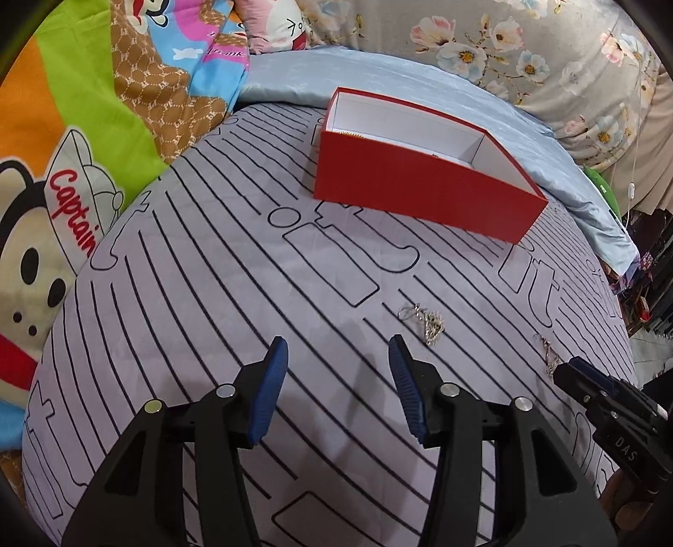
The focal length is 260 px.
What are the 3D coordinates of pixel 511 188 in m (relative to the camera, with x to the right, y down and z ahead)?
(0.154, -0.075, 0.182)

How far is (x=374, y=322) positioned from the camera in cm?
15.9

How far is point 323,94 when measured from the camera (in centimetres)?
34.0

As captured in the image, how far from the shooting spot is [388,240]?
7.98 inches

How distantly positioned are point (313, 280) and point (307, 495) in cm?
13.0

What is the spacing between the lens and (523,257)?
0.225m

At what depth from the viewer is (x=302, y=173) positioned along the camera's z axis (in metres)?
0.239

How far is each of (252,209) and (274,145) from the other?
0.386ft

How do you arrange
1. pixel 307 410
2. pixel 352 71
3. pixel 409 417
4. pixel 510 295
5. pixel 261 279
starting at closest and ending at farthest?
1. pixel 409 417
2. pixel 307 410
3. pixel 261 279
4. pixel 510 295
5. pixel 352 71

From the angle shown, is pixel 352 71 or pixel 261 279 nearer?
pixel 261 279

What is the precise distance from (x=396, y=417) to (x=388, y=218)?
159 mm

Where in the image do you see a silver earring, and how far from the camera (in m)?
(425,322), 0.164 m

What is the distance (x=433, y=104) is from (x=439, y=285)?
43.9cm

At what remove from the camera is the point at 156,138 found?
0.249 metres

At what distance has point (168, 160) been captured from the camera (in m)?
0.281

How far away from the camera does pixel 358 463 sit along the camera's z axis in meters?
0.106

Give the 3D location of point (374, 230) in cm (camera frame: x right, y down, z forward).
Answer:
(3.1, -3.5, 20.7)

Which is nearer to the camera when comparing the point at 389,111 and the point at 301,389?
the point at 301,389

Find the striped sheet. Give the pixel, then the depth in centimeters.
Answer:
(210, 261), 16.3 centimeters

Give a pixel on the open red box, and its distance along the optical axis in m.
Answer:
[420, 189], 0.200 m
